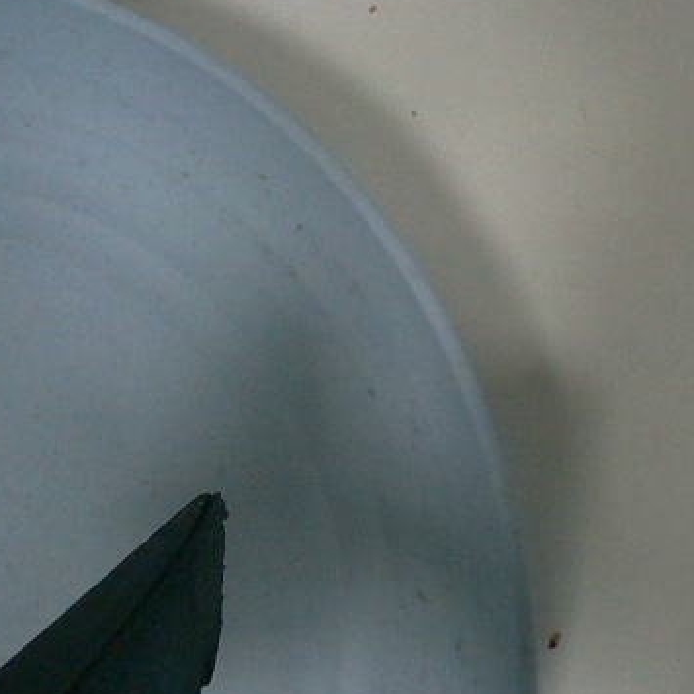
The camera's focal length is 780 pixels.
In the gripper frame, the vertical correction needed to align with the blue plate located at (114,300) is 4 mm up.
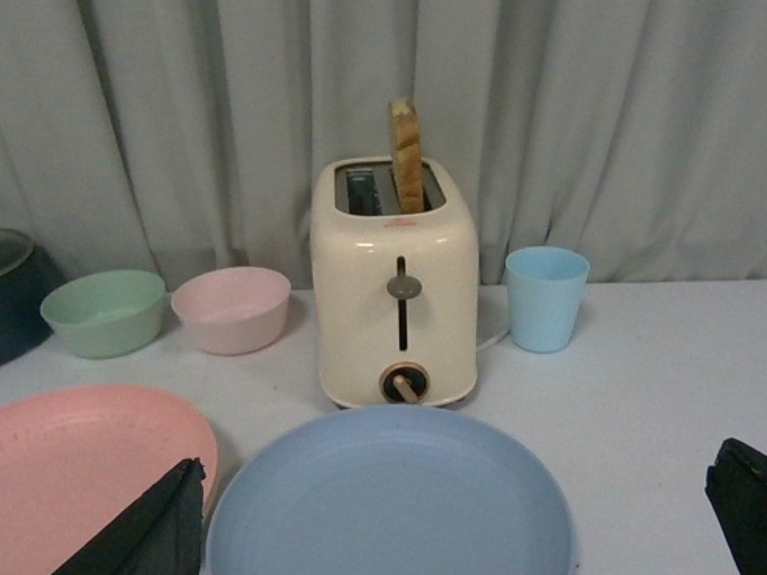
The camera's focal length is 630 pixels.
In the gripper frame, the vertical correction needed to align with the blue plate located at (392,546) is 255 mm down.
